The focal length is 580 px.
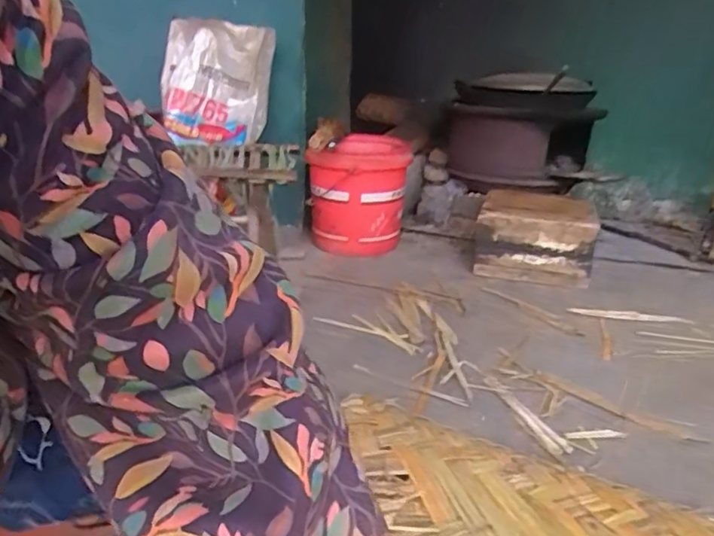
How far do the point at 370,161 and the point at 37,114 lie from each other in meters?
1.295

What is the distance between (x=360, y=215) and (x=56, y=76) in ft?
4.233

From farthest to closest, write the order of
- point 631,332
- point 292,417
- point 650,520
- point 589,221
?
point 589,221 > point 631,332 > point 650,520 > point 292,417

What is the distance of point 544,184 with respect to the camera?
1.675 metres

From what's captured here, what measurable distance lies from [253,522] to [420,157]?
1.979 metres

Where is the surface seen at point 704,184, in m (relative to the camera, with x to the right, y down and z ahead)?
(1.182, -0.286, 1.975)

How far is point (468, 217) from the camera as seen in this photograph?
171.0cm

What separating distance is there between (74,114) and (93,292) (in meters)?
0.068

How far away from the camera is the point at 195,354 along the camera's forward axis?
247 mm

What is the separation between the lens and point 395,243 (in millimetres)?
1658

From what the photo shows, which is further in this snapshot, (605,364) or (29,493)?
(605,364)

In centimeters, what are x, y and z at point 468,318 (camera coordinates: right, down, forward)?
(22.5, 10.2, 116.9)

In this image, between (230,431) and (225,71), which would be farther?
(225,71)

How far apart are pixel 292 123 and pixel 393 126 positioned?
694 millimetres

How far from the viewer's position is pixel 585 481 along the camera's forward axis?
0.676 m

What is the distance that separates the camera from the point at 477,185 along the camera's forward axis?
1.784 metres

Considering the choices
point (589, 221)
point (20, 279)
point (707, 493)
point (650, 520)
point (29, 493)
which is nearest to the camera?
point (20, 279)

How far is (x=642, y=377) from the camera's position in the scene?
38.38 inches

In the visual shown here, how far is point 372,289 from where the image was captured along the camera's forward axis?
1321 millimetres

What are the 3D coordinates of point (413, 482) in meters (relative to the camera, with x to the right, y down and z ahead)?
(0.065, 0.245, 0.664)

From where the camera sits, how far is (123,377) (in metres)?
0.254

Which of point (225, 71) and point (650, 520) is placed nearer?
point (650, 520)

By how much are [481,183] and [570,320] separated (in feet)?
2.232
